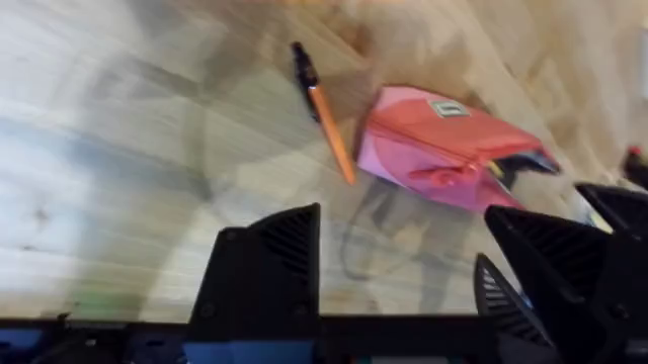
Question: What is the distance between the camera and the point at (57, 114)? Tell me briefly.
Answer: 0.206m or so.

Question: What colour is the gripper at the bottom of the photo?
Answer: black

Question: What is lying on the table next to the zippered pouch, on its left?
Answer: a pen

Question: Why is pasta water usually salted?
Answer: to season the pasta

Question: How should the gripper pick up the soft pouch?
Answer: Pinch the fabric gently around its middle and lift slowly so that nothing falls out of the open end.

